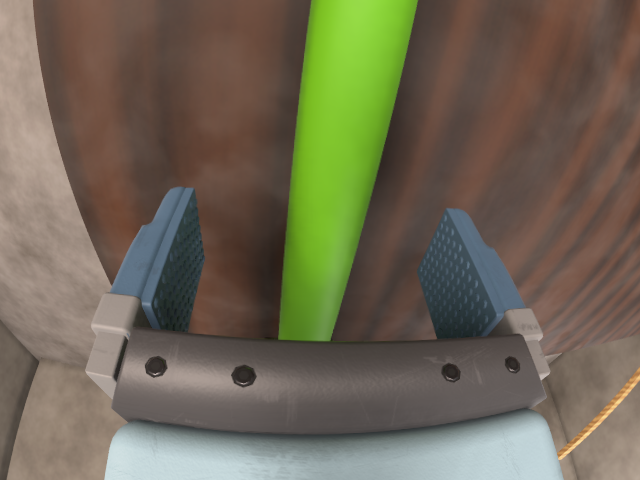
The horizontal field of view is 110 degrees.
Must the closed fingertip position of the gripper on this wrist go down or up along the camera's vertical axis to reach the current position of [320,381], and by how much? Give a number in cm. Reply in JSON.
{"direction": "down", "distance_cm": 3.0}

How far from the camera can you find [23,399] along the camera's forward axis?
1303 mm

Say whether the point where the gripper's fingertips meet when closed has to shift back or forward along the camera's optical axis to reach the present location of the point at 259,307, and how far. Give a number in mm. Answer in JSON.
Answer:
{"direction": "forward", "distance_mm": 70}

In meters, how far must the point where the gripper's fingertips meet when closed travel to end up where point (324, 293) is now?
0.026

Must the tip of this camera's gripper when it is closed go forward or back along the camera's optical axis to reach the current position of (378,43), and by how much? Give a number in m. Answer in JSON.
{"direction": "back", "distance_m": 0.057}

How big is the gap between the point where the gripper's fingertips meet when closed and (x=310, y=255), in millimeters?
11

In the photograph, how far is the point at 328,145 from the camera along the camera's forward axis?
0.311ft

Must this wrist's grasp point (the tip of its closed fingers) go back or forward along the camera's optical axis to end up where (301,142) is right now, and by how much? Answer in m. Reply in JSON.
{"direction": "back", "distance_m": 0.031}

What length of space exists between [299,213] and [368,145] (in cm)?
3.5

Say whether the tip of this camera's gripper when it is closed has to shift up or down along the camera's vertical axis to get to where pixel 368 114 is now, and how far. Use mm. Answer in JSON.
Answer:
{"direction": "up", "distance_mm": 33}

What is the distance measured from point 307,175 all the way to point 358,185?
0.017 metres

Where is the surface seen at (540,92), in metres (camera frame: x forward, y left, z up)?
(0.112, -0.095, 0.063)

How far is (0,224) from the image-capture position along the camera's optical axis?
2.590 feet

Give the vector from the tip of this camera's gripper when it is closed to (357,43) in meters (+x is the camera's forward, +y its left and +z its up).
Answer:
(-0.057, -0.010, 0.048)

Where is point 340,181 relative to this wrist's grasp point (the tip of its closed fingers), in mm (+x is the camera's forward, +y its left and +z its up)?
(-30, -6, 16)

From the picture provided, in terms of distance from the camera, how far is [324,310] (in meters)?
0.148

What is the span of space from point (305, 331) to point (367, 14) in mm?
135

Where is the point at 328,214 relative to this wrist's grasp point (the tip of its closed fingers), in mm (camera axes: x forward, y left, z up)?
(-21, -3, 6)

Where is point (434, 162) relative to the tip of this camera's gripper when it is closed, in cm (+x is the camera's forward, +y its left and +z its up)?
(0.5, -5.0, 3.1)

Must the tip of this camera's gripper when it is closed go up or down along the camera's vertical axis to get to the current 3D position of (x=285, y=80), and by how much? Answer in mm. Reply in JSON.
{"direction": "up", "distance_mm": 55}
